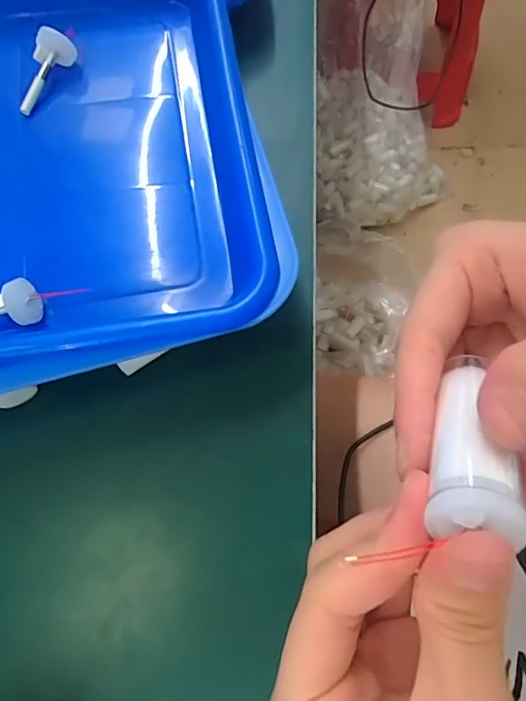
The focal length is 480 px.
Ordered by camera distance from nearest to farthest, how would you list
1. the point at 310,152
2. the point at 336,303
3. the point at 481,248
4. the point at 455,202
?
the point at 481,248
the point at 310,152
the point at 336,303
the point at 455,202

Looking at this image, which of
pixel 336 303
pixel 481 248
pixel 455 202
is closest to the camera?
pixel 481 248

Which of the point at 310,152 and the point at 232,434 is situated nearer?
the point at 232,434

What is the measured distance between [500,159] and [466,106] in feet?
0.54

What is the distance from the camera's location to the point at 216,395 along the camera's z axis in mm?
256

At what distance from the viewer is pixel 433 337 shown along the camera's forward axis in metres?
0.14

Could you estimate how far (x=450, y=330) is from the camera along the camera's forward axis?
0.14 m

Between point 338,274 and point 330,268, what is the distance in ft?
0.09

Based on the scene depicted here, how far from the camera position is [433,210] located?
1.09 m

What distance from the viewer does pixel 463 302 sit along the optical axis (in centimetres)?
14.5

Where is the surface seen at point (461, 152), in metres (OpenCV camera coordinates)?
(0.477, -0.477, 1.149)

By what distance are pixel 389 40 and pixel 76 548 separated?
3.303ft

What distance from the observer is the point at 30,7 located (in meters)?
0.29

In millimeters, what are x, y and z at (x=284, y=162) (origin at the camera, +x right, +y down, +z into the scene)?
(13, -117, 295)

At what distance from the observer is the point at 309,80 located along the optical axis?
0.32m

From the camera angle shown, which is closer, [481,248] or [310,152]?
[481,248]

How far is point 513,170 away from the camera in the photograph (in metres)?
1.12

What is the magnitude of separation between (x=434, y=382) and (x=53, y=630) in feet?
0.72

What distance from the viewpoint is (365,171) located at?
0.97 meters

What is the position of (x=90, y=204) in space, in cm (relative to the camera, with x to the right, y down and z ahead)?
(-11.8, -9.9, 32.4)

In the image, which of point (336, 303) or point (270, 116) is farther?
point (336, 303)

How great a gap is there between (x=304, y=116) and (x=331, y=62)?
712 millimetres

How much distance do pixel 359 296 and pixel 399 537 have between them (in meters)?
0.75
